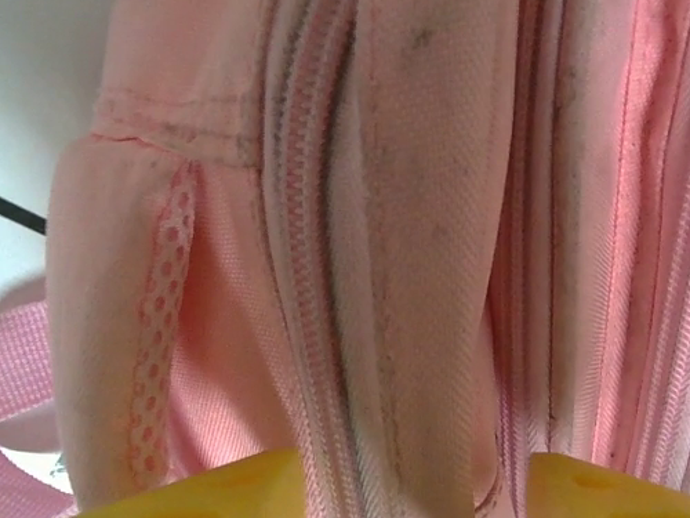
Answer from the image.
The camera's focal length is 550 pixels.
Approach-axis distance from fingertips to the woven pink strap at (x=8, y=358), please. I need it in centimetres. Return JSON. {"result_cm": 4.7}
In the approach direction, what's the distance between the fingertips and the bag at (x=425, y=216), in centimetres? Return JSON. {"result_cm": 0.9}
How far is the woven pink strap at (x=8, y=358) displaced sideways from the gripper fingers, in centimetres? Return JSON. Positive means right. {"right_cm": -10.5}
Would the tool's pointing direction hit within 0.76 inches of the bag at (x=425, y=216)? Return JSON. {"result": false}
